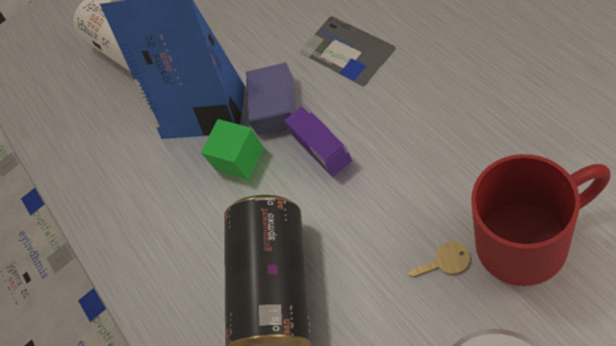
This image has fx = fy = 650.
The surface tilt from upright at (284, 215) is 40 degrees.
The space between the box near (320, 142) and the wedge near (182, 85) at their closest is 5.7 cm.
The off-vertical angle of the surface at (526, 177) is 0 degrees.
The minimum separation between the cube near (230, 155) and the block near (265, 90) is 1.0 cm.
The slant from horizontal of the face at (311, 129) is 0 degrees.
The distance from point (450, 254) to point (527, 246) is 10.2 cm.
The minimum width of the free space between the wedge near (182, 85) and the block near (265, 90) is 1.0 cm.
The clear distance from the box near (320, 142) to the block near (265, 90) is 0.4 cm.
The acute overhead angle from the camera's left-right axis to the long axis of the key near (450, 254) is 36 degrees.
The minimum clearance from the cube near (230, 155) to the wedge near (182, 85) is 0.5 cm.
